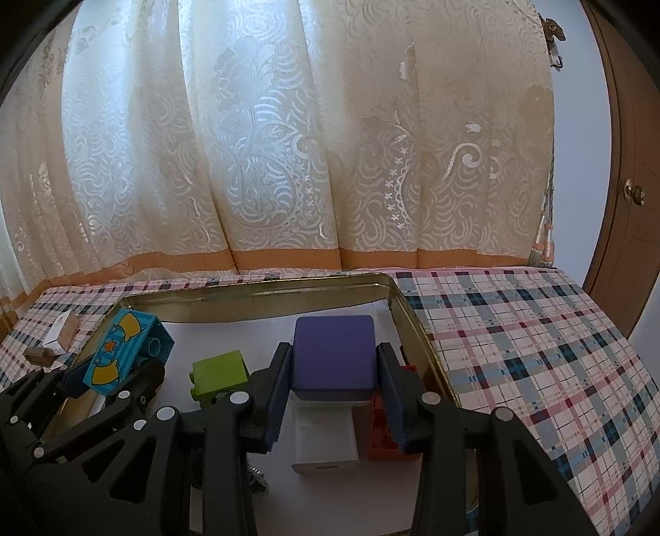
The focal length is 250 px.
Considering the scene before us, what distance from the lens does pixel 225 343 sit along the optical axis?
0.218 m

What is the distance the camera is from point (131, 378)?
0.098 meters

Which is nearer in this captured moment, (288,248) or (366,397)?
(366,397)

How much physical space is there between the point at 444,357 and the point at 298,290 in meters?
0.147

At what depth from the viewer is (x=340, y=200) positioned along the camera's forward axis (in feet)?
0.955

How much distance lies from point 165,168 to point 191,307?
18.3 centimetres

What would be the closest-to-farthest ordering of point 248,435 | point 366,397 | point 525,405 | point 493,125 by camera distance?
point 248,435, point 366,397, point 525,405, point 493,125

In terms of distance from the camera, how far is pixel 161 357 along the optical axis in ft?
0.444

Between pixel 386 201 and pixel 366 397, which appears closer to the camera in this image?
pixel 366 397

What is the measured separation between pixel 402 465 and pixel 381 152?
0.288 meters

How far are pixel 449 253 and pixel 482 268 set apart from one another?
2.39 inches

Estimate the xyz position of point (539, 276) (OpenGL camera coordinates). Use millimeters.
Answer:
(328, 13, -304)

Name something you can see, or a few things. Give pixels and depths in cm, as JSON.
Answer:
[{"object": "plaid-cloth worktop", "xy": [516, 342], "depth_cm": 20.4}, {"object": "purple rounded-corner block", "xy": [334, 355], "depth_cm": 11.2}, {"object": "white box", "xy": [324, 441], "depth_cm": 12.3}]

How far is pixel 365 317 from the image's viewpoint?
0.403ft

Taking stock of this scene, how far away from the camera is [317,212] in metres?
0.292

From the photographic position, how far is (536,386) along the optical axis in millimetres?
156

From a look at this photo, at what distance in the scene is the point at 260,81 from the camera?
0.195 m

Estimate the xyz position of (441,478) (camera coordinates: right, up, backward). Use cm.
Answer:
(2.6, -4.6, -4.3)
